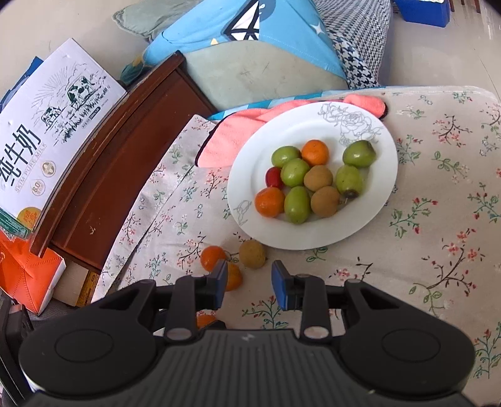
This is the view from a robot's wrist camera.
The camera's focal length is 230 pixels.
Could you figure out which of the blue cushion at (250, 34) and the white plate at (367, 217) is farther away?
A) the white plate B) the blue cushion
B
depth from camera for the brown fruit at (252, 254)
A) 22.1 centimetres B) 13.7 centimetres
A
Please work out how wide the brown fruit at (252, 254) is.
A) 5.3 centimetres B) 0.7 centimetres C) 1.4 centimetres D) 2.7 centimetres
D
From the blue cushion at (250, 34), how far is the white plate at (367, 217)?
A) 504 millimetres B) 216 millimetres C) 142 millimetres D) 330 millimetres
D
